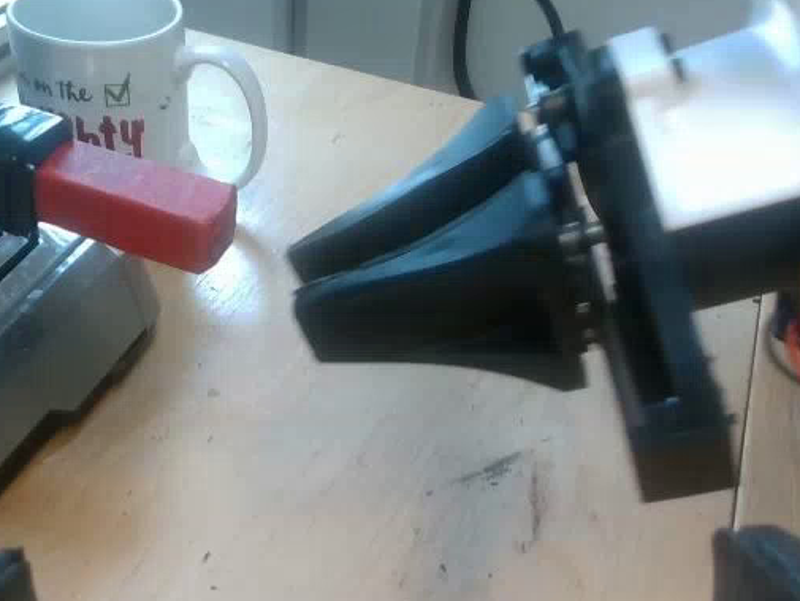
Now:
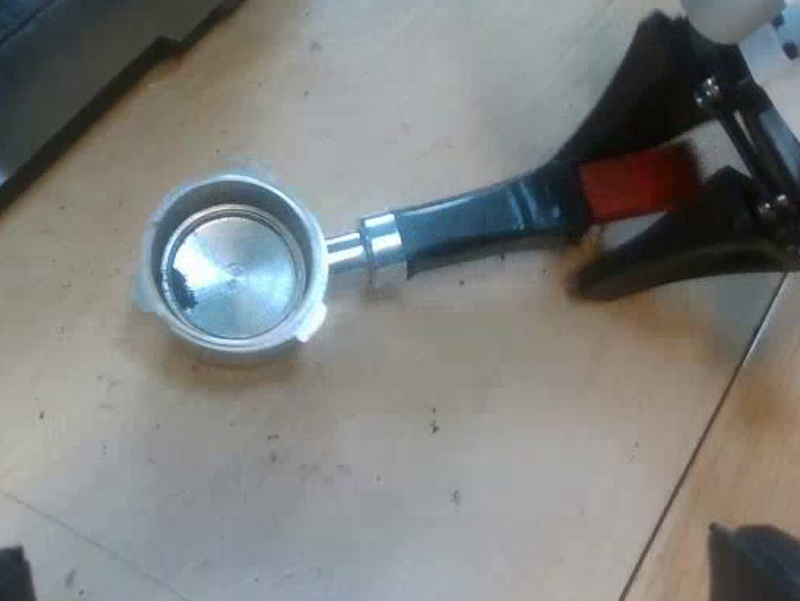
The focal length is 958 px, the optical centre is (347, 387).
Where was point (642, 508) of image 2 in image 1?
out of view
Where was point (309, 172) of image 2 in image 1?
[224, 517]
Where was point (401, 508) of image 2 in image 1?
out of view
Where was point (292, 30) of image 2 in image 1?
[187, 382]
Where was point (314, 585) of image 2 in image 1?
out of view
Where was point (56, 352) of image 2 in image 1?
out of view
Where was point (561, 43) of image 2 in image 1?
hidden
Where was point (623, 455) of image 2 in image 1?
out of view
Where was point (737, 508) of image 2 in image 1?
out of view
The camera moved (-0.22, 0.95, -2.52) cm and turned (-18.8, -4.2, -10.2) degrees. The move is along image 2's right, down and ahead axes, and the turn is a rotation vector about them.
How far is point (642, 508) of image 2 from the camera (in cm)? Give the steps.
In image 1: out of view, so can't triangulate
Depth by eye ≈ 32.9 cm
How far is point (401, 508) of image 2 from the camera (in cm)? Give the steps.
In image 1: out of view, so can't triangulate
Depth by eye ≈ 31.9 cm
